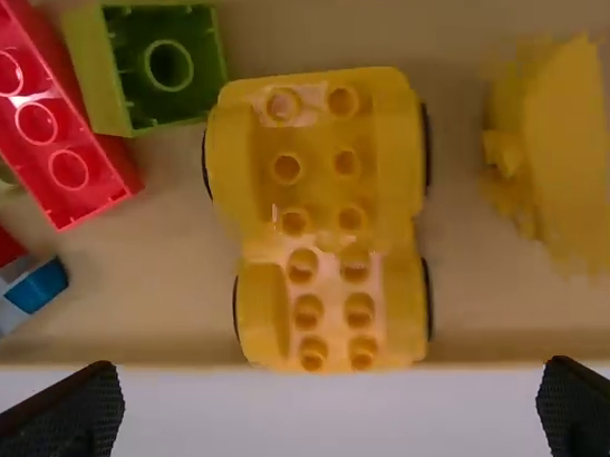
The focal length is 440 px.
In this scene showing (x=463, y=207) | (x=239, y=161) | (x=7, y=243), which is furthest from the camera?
(x=7, y=243)

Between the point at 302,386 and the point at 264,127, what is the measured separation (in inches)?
4.26

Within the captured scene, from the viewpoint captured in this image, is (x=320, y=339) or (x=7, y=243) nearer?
(x=320, y=339)

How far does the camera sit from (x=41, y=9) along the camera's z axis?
0.445 ft

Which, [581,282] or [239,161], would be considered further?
[581,282]

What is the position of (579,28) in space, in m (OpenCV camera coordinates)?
(0.077, -0.057, 0.117)

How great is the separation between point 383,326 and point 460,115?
0.07m

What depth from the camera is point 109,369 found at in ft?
0.31

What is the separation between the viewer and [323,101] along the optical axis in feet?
0.37

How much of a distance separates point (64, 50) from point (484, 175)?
0.14m

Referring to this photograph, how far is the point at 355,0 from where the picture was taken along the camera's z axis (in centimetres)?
12.4

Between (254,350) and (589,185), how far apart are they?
10.1cm

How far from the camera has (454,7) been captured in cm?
12.0

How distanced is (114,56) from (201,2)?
0.090ft

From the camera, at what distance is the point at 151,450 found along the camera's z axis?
19.8 cm

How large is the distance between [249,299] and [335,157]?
0.05m

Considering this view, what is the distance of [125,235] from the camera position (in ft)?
0.53

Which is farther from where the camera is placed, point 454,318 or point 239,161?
point 454,318

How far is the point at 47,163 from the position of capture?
142 mm

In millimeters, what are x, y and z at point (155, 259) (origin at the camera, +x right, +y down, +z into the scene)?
(-55, 11, 163)

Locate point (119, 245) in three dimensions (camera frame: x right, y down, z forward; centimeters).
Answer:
(-6.7, 0.6, 16.3)

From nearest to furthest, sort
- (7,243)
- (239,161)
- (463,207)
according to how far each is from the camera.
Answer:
(239,161)
(463,207)
(7,243)

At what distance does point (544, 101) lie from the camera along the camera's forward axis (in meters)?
0.10
